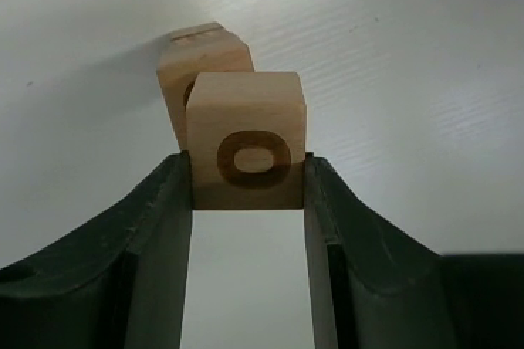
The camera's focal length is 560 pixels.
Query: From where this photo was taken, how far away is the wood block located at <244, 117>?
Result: The camera is 139 millimetres from the wood block located at <244, 117>.
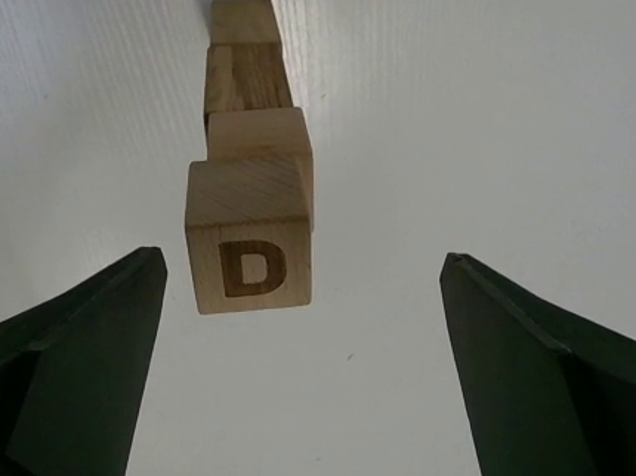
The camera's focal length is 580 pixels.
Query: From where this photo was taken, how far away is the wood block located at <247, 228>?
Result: The camera is 138 millimetres from the wood block located at <247, 228>.
